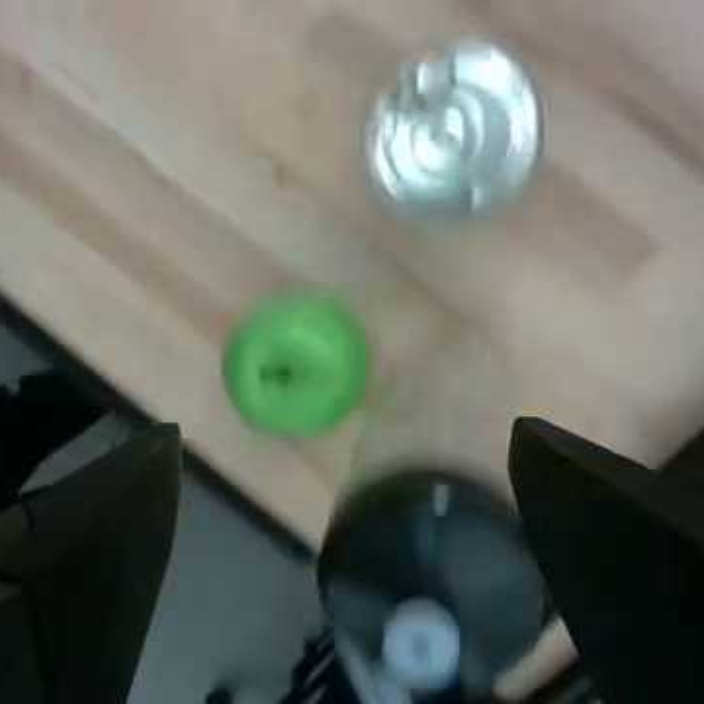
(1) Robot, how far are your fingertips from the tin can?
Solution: 0.232m
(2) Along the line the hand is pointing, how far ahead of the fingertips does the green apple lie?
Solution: 0.201m
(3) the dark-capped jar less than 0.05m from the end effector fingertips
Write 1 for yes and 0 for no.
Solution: 0
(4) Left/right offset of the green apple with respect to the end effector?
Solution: left by 0.012m
